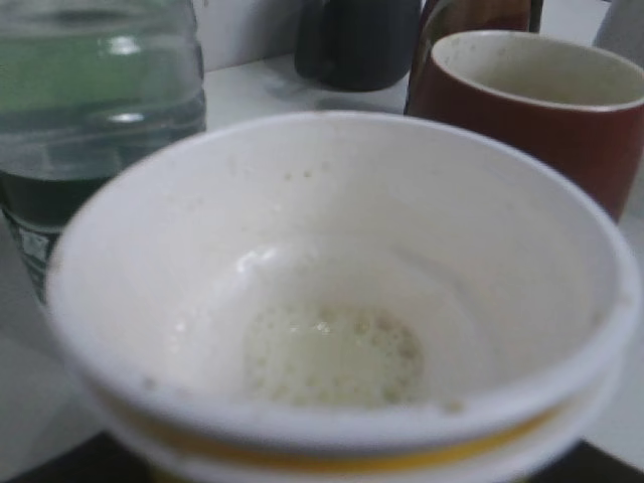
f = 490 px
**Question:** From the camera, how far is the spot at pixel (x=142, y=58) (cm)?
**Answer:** around 11.5 cm

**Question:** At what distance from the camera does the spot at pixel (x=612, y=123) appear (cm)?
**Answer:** around 14.9 cm

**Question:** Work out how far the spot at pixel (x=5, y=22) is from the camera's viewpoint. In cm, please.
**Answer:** around 10.8 cm

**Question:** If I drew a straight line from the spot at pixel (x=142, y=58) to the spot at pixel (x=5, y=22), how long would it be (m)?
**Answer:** around 0.029 m

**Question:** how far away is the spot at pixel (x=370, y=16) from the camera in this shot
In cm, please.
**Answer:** around 32.4 cm

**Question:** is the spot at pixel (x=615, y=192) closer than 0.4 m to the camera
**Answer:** yes

